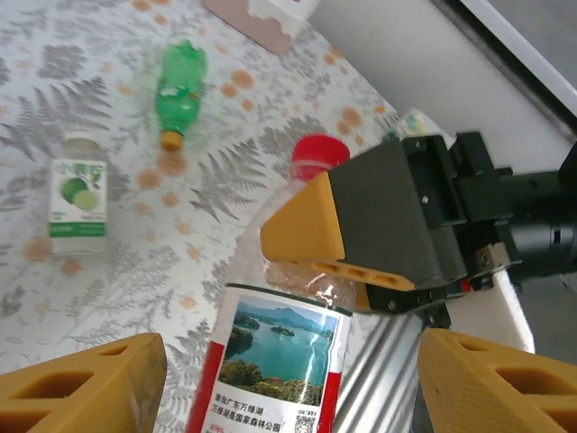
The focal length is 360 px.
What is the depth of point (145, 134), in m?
0.490
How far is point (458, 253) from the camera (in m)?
0.131
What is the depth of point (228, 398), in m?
0.137
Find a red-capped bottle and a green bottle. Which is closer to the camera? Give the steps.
Red-capped bottle: pixel (271, 373), depth ≈ 13.6 cm
Green bottle: pixel (185, 63), depth ≈ 49.3 cm
Compare the depths: 13.6 < 49.3
Closer to the camera: red-capped bottle
